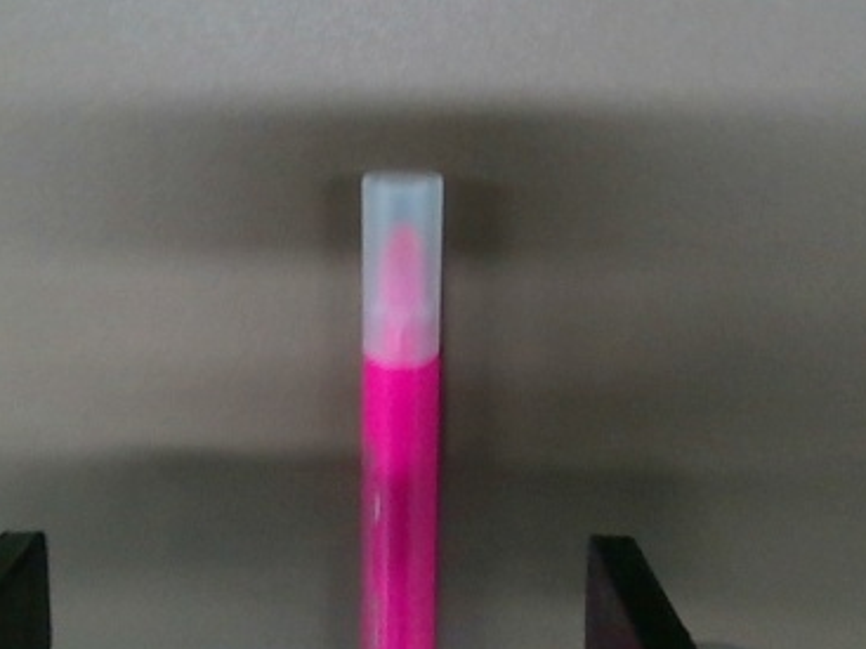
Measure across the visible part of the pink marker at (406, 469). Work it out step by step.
Physical span ~ 1.6 cm
Endpoints: (362, 469), (440, 469)
Apparent span = 440 - 362 = 78 px
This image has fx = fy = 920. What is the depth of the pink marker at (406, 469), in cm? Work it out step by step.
Depth = focal length * physical span / apparent span = 920 * 1.6 / 78 = 18.9 cm
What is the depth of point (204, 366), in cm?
18.6
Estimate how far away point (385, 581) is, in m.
0.190
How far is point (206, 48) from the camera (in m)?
0.171
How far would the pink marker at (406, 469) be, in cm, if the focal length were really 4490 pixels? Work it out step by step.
Depth = focal length * physical span / apparent span = 4490 * 1.6 / 78 = 92.1 cm
